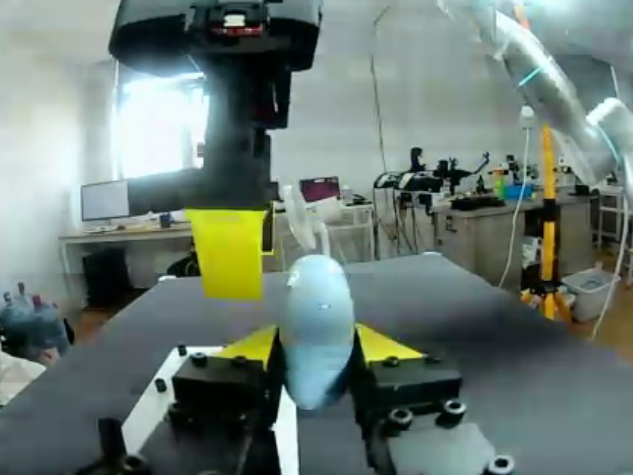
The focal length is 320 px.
Prompt: Work out how far the spot at pixel (93, 296) is from the camera's viewpoint.
Response: 2.40 m

Prompt: Depth estimate for the spot at pixel (140, 264), please.
Response: 2.55 m

Prompt: I'd like the distance from the camera to the spot at pixel (53, 108).
Response: 1.93 m

Prompt: distance from camera to the spot at pixel (73, 113)?
Response: 2.21 m

Prompt: Compute the depth of the spot at pixel (154, 219) in camera coordinates.
Response: 2.30 m

Prompt: What distance is the spot at pixel (431, 243) from the camera at?
Response: 2.17 m

